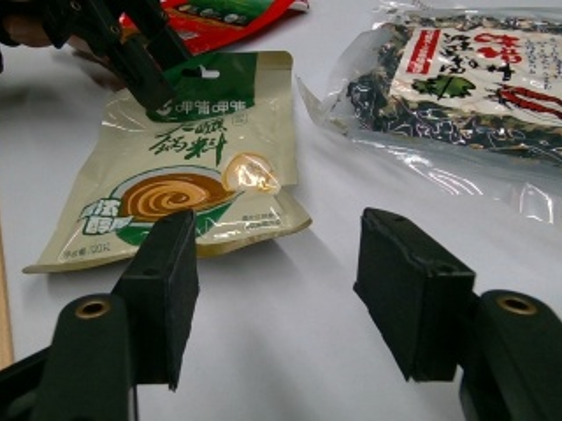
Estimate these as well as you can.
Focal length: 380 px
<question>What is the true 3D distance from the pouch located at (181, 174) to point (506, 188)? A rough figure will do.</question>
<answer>17 centimeters</answer>
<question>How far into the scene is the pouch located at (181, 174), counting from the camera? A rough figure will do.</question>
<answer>20 centimeters</answer>
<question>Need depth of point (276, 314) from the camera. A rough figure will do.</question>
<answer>16 centimeters</answer>
